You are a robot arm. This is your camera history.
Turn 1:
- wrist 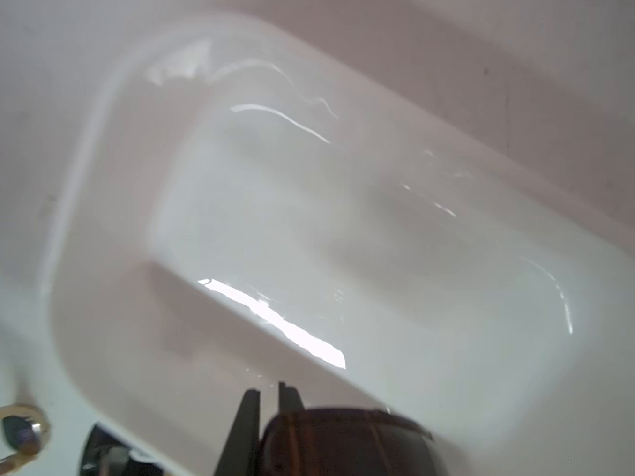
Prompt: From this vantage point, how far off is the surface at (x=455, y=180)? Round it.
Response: 6 inches

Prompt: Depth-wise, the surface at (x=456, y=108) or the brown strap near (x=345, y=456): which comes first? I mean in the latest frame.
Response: The brown strap near (x=345, y=456)

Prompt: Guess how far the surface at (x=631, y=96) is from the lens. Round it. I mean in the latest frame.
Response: 6 inches

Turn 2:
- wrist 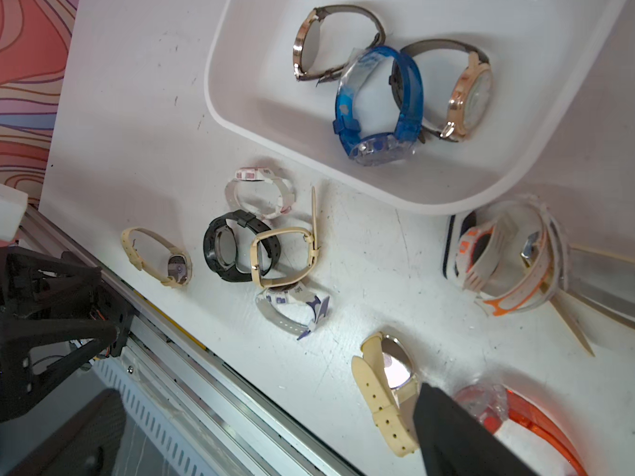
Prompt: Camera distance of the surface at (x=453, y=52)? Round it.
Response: 9 inches

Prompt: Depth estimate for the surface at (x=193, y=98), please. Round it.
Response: 14 inches

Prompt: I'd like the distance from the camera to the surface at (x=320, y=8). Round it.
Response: 10 inches

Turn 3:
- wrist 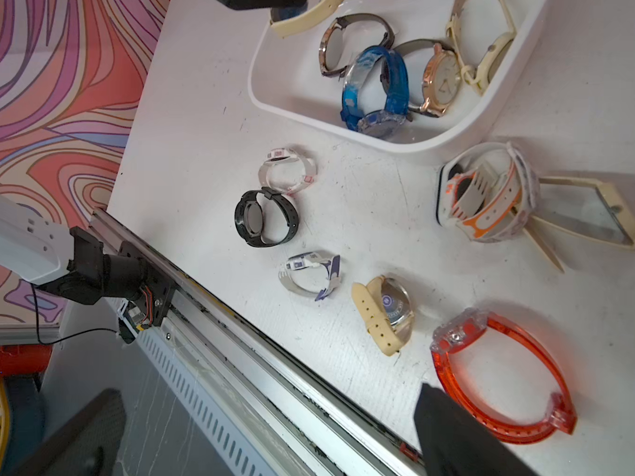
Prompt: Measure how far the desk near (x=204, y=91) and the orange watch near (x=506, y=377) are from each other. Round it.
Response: 20 inches

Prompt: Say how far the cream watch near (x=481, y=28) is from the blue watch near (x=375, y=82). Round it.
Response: 4 inches

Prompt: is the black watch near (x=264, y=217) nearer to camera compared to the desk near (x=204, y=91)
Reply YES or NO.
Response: YES

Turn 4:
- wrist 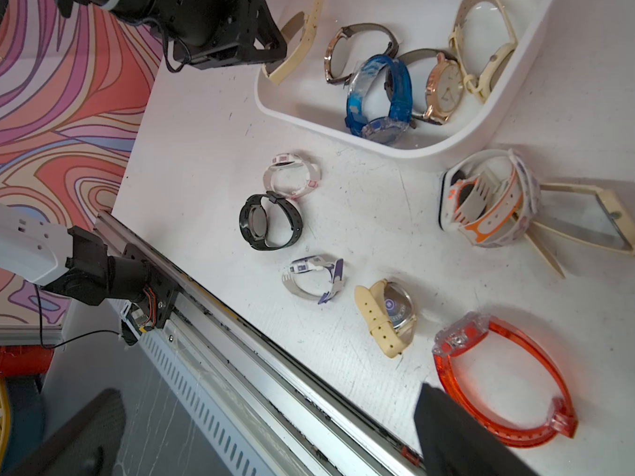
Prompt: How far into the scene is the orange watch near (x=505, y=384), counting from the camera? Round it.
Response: 9 inches

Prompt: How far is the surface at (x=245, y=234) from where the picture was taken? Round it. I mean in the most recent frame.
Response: 14 inches

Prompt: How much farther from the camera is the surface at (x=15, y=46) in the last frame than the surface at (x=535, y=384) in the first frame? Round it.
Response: 12 inches

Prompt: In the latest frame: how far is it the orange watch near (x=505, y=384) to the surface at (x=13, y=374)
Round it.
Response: 36 inches

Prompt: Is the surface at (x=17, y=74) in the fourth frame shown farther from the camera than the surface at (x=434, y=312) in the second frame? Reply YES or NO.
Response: YES

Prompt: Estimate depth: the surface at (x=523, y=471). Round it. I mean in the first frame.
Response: 8 inches

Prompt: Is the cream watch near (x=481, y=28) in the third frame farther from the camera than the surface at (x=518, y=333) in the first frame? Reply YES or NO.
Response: YES

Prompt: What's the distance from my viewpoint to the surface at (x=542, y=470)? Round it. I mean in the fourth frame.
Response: 9 inches

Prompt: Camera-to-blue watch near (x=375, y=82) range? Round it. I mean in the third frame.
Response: 13 inches

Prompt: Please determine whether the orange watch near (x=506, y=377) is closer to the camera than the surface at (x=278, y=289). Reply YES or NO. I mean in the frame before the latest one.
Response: YES

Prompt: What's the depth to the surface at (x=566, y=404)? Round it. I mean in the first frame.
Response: 7 inches

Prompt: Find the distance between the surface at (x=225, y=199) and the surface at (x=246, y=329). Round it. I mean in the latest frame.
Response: 7 inches

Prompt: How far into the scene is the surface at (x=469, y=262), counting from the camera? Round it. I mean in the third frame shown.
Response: 10 inches

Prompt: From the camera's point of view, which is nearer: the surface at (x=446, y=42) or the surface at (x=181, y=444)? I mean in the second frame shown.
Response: The surface at (x=446, y=42)

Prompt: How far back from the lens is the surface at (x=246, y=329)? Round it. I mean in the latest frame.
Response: 15 inches

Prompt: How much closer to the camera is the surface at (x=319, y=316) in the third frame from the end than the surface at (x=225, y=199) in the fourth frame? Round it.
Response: 7 inches

